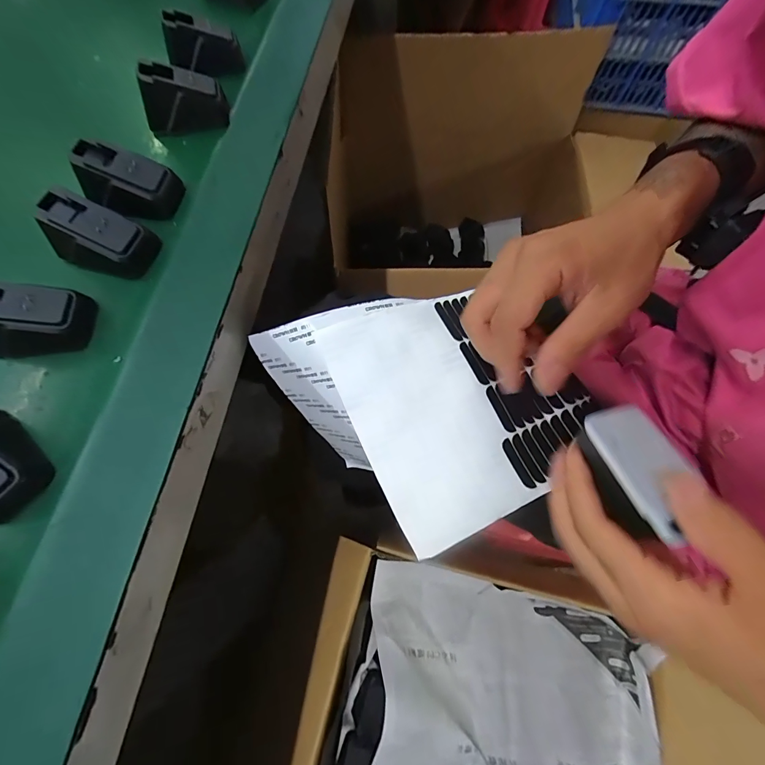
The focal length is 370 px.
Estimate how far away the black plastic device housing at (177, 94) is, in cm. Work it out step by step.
Edges: (142, 99), (227, 99)
True size ≈ 7.6 cm
Size in pixels = 227 - 142 = 85 px
Depth = focal length × true size / size in pixels = 370 × 7.6 / 85 = 33.1 cm
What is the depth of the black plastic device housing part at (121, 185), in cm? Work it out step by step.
Edges: (69, 157), (179, 206)
True size ≈ 9.4 cm
Size in pixels = √((179 - 69)² + (206 - 157)²) = 120 px
Depth = focal length × true size / size in pixels = 370 × 9.4 / 120 = 29.0 cm
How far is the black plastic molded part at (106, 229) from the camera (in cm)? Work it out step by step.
Edges: (36, 206), (154, 261)
True size ≈ 9.5 cm
Size in pixels = √((154 - 36)² + (261 - 206)²) = 130 px
Depth = focal length × true size / size in pixels = 370 × 9.5 / 130 = 27.0 cm
